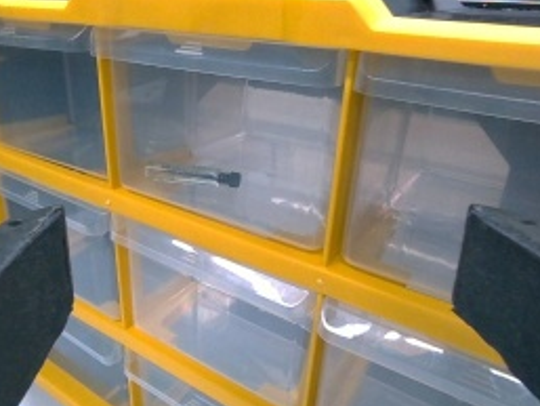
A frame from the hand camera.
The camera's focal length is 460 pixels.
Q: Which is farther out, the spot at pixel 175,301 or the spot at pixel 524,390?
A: spot at pixel 175,301
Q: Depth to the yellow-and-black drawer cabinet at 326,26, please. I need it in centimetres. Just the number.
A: 14.3
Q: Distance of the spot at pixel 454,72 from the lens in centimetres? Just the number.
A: 13.1
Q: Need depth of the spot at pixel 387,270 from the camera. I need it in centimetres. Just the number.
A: 17.8
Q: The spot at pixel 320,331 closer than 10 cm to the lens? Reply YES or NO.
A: NO
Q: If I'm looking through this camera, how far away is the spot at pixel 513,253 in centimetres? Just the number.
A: 8.7
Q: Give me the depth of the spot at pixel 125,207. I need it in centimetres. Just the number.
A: 23.4
